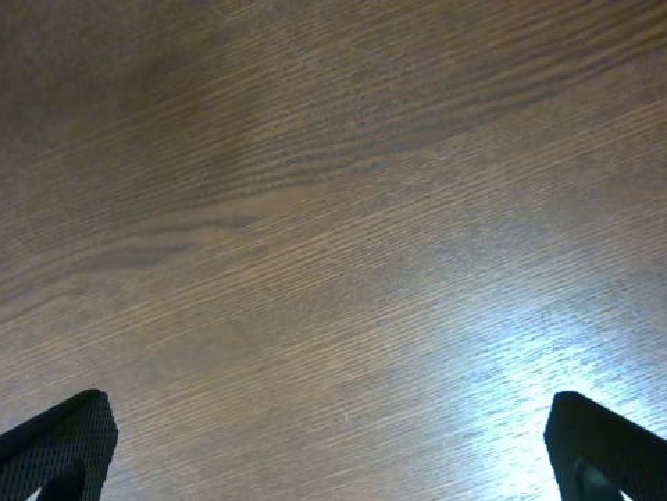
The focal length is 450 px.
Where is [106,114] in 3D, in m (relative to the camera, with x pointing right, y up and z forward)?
(-0.117, 0.070, 0.228)

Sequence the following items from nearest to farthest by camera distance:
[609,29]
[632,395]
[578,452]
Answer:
1. [578,452]
2. [609,29]
3. [632,395]

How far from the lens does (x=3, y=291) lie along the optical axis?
23.9 centimetres

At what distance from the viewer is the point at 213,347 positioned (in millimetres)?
242

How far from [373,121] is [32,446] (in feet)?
0.648

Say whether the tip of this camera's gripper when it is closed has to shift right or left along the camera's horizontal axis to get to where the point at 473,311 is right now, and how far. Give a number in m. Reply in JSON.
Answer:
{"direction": "right", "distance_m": 0.075}

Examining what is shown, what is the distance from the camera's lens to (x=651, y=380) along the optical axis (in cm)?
24.5

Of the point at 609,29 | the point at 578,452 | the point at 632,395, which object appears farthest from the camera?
the point at 632,395

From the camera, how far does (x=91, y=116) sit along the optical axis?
0.228 metres

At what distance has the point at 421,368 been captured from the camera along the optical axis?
244 mm

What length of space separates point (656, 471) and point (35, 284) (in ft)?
0.885

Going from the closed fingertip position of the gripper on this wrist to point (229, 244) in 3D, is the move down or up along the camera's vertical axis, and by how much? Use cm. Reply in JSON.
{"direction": "up", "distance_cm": 3.8}

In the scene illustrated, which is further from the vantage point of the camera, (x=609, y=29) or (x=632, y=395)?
(x=632, y=395)

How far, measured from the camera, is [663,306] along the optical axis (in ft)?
0.788

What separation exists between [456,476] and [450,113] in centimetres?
19.6

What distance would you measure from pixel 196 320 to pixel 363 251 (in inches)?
3.80

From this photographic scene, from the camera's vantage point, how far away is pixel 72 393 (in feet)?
0.804

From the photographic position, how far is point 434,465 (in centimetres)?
25.0

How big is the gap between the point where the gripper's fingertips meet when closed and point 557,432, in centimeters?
4.7

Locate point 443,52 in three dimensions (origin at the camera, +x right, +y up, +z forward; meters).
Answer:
(0.055, 0.099, 0.225)

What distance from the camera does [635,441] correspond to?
0.232 ft

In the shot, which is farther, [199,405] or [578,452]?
[199,405]

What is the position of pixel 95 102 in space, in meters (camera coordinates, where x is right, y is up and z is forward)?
(-0.122, 0.076, 0.227)

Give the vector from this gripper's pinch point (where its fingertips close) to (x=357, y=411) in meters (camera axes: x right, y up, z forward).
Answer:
(0.015, -0.053, 0.151)

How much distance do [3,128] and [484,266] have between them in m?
0.260

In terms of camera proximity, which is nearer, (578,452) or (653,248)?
(578,452)

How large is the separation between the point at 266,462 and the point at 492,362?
0.136 metres
